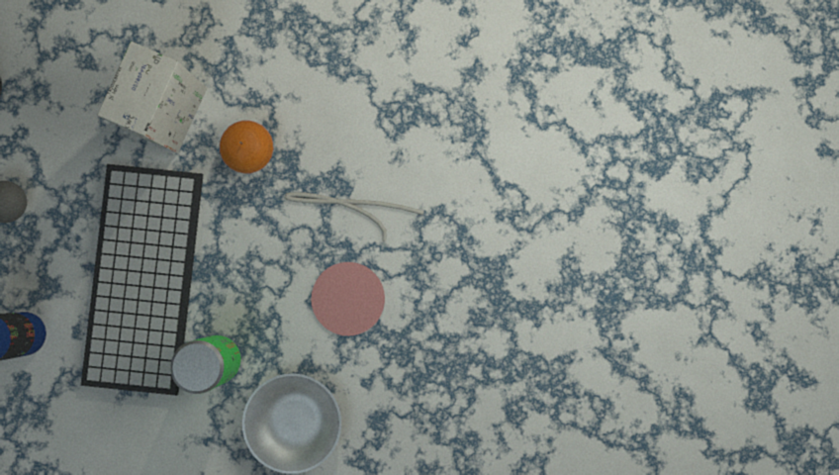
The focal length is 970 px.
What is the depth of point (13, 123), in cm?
132.6
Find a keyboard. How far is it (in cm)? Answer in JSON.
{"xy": [141, 278], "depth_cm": 129.9}
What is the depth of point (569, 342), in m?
1.312
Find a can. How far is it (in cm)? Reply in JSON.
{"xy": [205, 363], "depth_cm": 118.9}
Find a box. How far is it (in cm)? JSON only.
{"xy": [152, 97], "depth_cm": 116.5}
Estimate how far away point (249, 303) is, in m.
1.315
